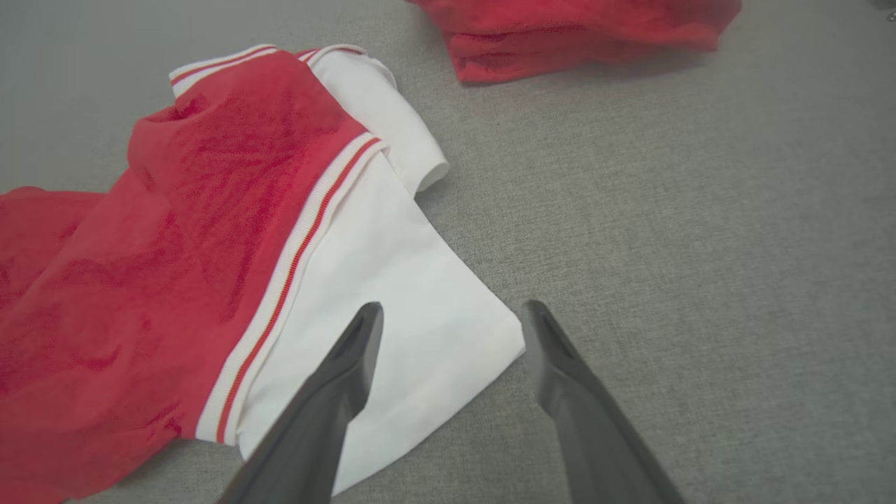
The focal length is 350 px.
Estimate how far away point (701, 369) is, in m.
0.12
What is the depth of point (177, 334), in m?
0.16
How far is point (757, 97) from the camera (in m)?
0.16
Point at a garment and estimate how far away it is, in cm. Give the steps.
Position in the image: (514, 39)
Opposite edges: (445, 41), (717, 41)
Span in the image = 717 - 445 = 272 px
True span ≈ 14.4 cm
Distance = focal length · true span / span in the image = 350 · 14.4 / 272 = 18.5 cm
